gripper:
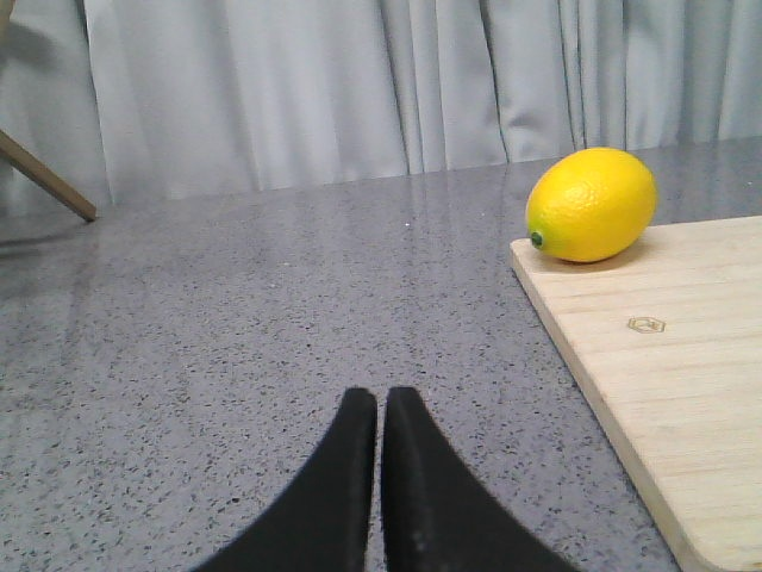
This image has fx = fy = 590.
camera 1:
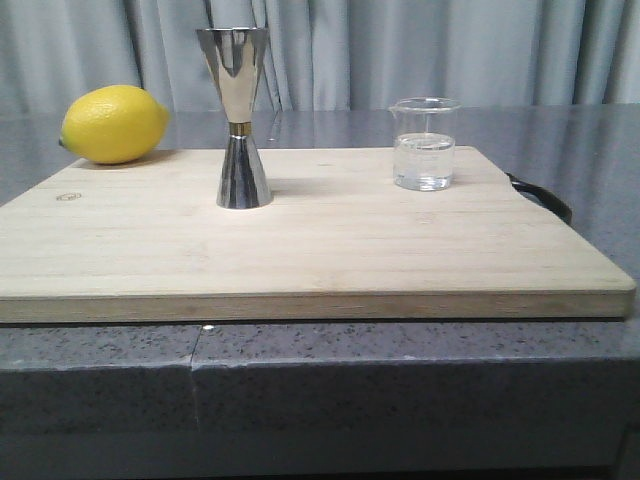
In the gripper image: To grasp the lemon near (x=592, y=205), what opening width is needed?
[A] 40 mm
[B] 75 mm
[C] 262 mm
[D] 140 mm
[B]
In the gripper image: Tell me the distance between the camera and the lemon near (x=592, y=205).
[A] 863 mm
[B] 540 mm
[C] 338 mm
[C]
